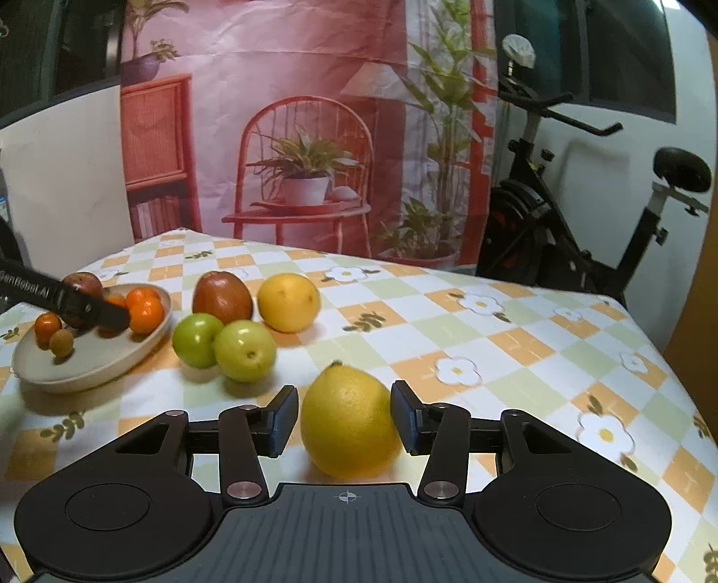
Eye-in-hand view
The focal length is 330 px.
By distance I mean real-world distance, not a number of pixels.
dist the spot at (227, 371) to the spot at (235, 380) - 0.9 centimeters
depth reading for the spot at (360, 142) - 92.1 centimeters
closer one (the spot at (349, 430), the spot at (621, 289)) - the spot at (349, 430)
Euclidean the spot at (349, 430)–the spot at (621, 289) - 108.0 centimeters
